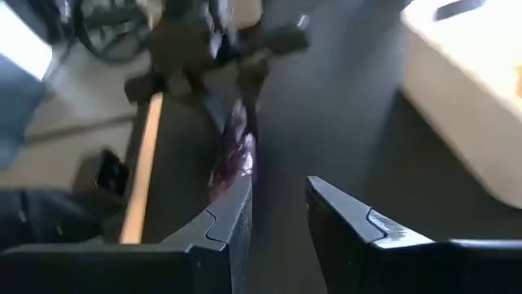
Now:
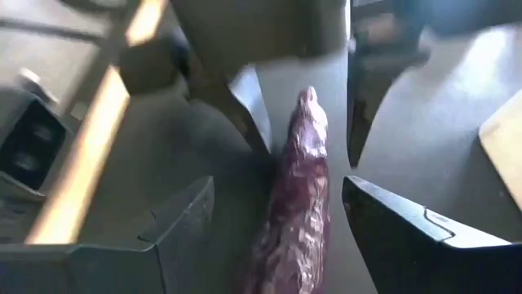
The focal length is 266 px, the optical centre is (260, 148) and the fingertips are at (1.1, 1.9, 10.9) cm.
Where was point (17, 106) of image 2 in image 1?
[100, 160]
